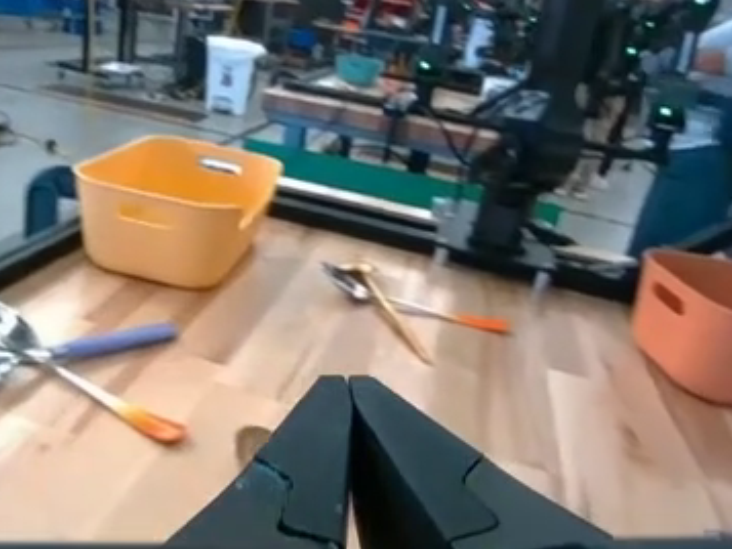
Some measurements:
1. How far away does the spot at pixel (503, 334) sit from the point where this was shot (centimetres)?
58.7 cm
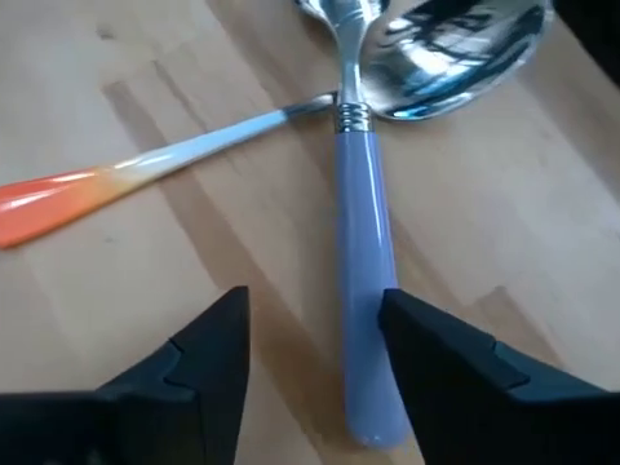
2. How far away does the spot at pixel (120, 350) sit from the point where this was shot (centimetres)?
11.0 cm
